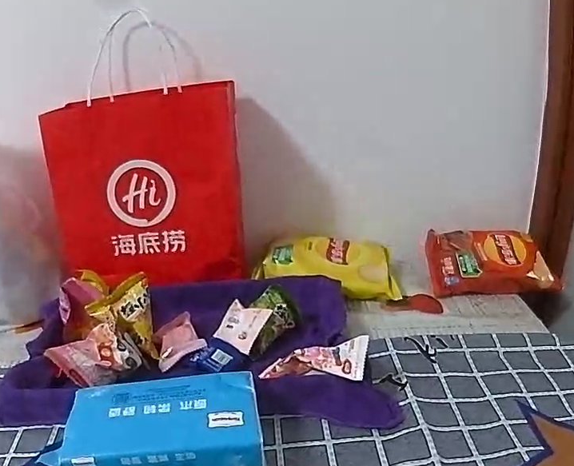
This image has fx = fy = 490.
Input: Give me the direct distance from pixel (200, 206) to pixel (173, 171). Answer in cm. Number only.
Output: 5.3
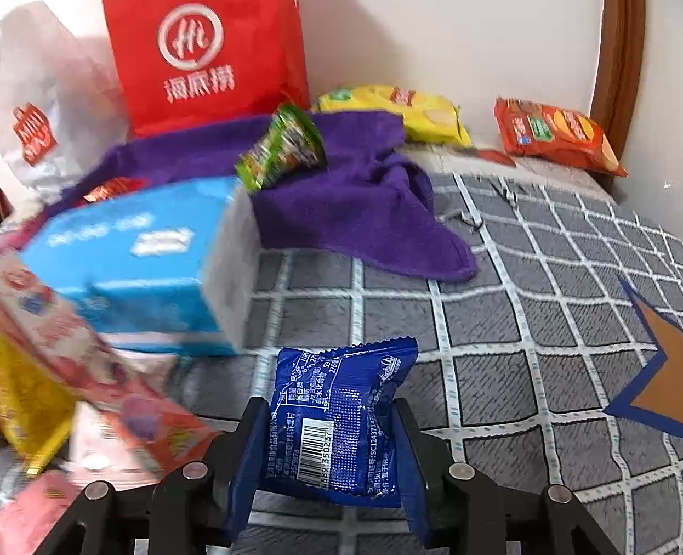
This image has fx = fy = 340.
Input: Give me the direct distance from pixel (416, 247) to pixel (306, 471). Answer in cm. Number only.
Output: 13.5
